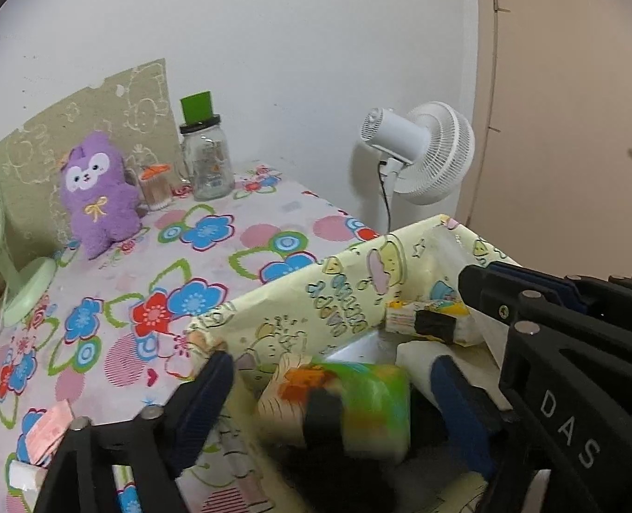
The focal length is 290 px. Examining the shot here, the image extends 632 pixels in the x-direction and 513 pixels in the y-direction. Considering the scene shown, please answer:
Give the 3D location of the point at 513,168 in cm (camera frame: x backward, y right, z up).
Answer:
(-85.3, 73.8, 35.1)

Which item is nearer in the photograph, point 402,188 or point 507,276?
point 507,276

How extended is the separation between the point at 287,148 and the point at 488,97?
0.809 meters

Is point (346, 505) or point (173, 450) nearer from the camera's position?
point (173, 450)

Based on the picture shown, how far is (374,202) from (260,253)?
67.3 cm

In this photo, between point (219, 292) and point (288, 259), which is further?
point (288, 259)

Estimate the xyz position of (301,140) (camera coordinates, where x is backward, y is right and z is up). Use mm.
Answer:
(-671, -38, 290)

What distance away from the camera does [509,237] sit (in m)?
0.991

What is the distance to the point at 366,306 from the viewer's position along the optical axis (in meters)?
0.197

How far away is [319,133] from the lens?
27.07 inches

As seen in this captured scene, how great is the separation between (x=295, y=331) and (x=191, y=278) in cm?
19.7

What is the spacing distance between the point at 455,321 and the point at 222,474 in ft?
0.619

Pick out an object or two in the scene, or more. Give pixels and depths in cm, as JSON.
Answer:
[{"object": "blurred green tissue pack", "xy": [341, 411], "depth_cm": 11.3}]

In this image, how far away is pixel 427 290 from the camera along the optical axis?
0.736 feet

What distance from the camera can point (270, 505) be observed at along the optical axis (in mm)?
70

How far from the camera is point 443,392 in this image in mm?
82

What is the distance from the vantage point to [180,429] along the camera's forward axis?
0.204ft

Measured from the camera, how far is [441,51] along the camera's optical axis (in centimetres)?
72.2
